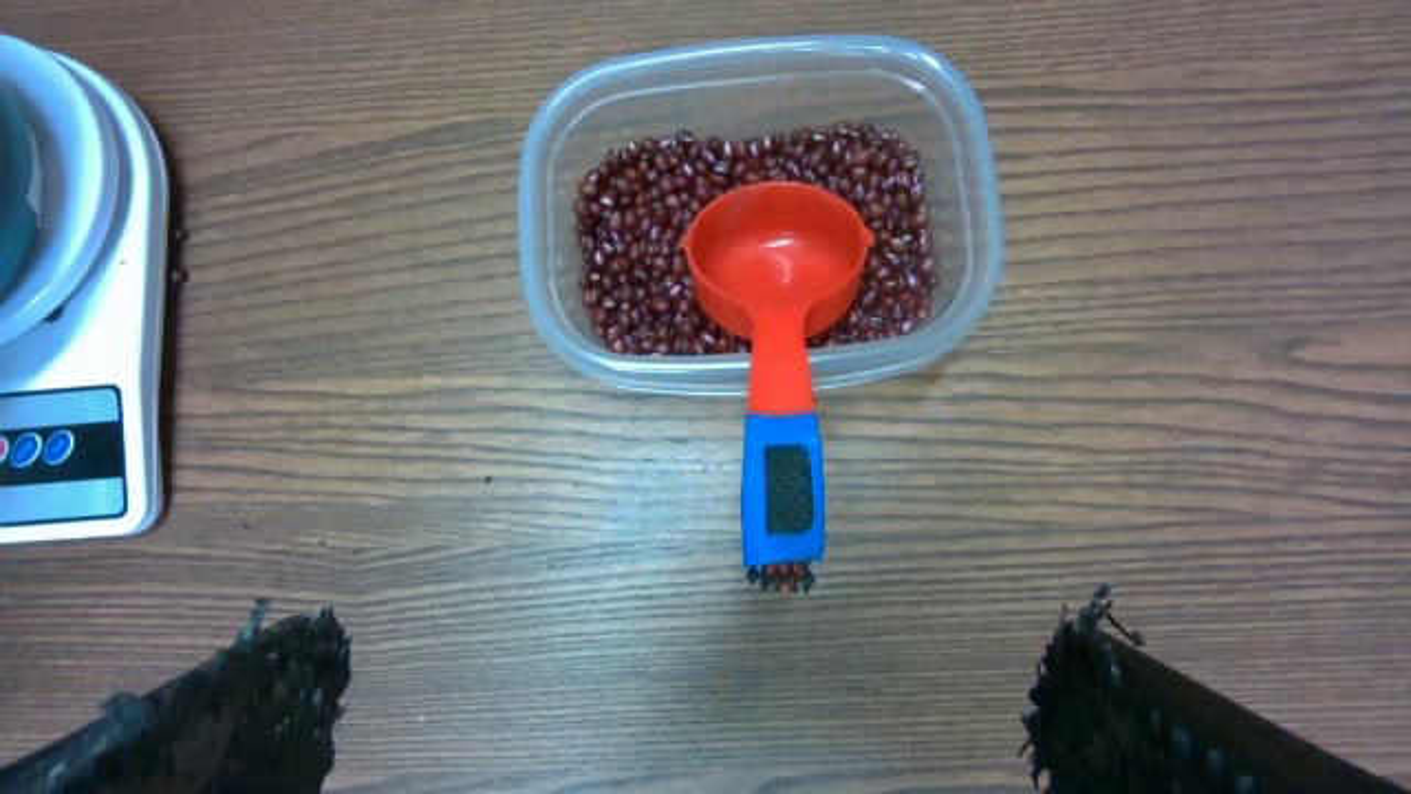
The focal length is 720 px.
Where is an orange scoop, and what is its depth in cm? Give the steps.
Location: (777, 241)
Edges: (691, 264), (835, 319)
Size in pixels = √((835 - 691)² + (319 - 264)²) = 154 px
Physical size ≈ 5.7 cm
Depth = focal length · physical size / size in pixels = 720 · 5.7 / 154 = 26.6 cm
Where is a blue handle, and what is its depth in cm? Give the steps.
Location: (781, 492)
Edges: (782, 417), (782, 561)
Size in pixels = 561 - 417 = 144 px
Physical size ≈ 4.2 cm
Depth = focal length · physical size / size in pixels = 720 · 4.2 / 144 = 21.0 cm
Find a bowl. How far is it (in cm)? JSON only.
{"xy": [733, 89], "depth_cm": 25.6}
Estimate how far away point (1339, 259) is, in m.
0.294
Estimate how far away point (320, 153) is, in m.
0.331
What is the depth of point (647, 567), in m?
0.293
